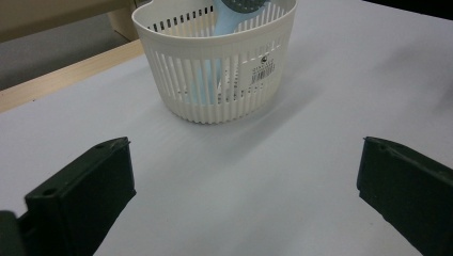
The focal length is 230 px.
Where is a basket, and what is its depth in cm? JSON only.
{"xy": [214, 68], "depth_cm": 19.3}
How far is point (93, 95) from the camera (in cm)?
29.7
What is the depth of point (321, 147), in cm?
23.2
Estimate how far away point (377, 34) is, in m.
0.392
